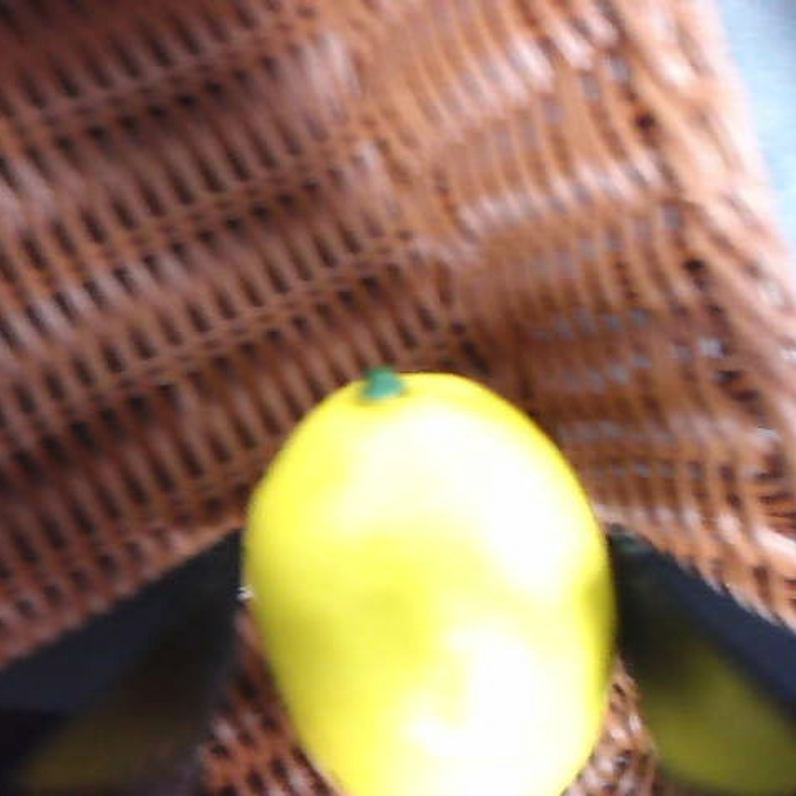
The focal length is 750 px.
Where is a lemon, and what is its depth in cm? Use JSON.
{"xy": [430, 576], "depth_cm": 9.8}
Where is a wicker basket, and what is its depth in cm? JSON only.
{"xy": [171, 214], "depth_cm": 13.6}
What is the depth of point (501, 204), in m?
0.133
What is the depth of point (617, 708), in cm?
17.8
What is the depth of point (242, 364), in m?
0.144
